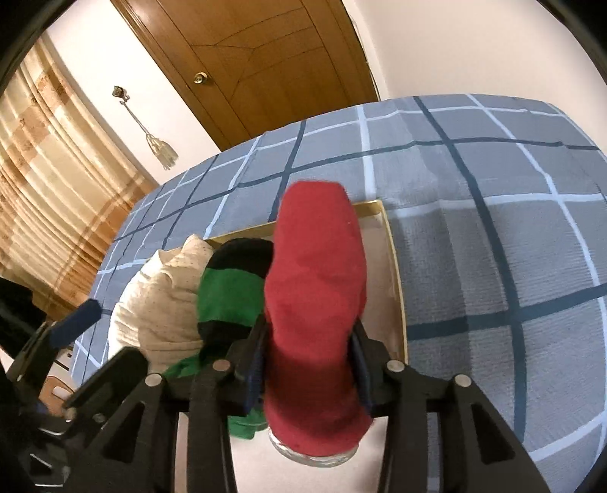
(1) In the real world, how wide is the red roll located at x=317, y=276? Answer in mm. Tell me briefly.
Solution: Close to 39 mm.
